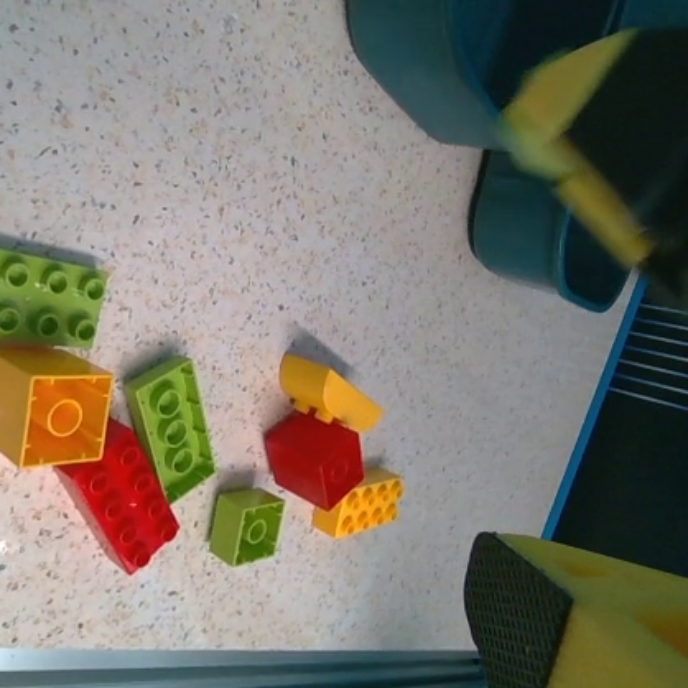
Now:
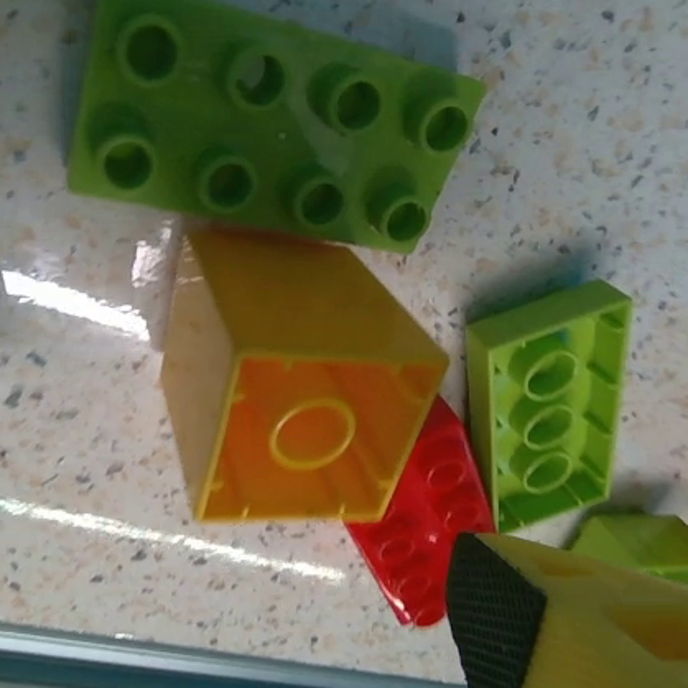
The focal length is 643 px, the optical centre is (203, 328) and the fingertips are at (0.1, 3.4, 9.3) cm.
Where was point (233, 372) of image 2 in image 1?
[30, 385]
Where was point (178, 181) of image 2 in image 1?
out of view
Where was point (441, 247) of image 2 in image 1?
[105, 347]
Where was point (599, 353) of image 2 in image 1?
[189, 391]
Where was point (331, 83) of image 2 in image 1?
[47, 275]
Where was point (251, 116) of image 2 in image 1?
[15, 291]
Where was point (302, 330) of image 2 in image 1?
[53, 369]
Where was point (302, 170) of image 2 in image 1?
[39, 311]
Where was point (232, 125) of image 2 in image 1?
[8, 295]
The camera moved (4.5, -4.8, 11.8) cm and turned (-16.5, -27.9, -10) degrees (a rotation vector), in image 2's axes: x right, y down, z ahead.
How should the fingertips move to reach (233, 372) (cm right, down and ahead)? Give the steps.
Same point in image 1: (30, 385)
Lens distortion: small
Corrected for the turn = (30, 385) rotated by (16.5, 27.9, 10) degrees = (359, 192)
Parallax in y = 192 - 372 = -180 px
Pixels from centre = 192 - 328 = -136 px
Depth = (focal length * move down - pixels from centre * move ahead) / parallax = (643 * (-4.8) - (-136) * 11.8) / (-180) = (-3086.4 - (-1604.8)) / (-180) = -1481.6 / (-180) = 8.2 cm
Right of the camera = (x - centre x) * depth / focal length = (233 - 203) * 8.2 / 643 = 0.4 cm
Down from the camera = (y - centre y) * depth / focal length = (372 - 328) * 8.2 / 643 = 0.6 cm
From the fingertips = (right, down, depth) - fingertips = (0.4, 0.6, 8.2) - (0.1, 3.4, 9.3) = (0.3, -2.8, -1.1) cm
Between the fingers? no
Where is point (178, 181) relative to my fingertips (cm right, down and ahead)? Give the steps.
Same point in image 1: out of view, so can't triangulate
Depth: about 10.0 cm
Right of the camera = (x - centre x) * depth / focal length = (178 - 203) * 10.0 / 643 = -0.4 cm
Down from the camera = (y - centre y) * depth / focal length = (181 - 328) * 10.0 / 643 = -2.3 cm
From the fingertips = (right, down, depth) - fingertips = (-0.4, -2.3, 10.0) - (0.1, 3.4, 9.3) = (-0.5, -5.7, 0.7) cm
Between the fingers? no
